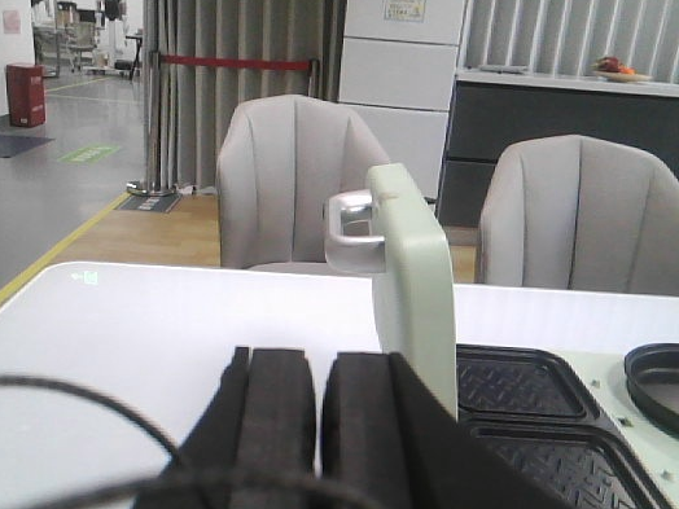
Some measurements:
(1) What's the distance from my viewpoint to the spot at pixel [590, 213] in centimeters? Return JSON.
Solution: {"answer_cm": 142.0}
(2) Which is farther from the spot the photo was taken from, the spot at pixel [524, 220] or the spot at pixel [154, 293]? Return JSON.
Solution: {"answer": "spot at pixel [524, 220]"}
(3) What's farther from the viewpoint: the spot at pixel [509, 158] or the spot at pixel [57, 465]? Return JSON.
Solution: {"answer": "spot at pixel [509, 158]"}
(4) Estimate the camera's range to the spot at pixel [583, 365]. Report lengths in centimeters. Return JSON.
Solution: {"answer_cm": 61.7}
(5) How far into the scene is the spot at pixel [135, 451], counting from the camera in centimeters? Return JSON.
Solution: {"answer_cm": 53.6}
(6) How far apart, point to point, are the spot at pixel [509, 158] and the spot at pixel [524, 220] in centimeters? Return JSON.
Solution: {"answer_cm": 13.9}
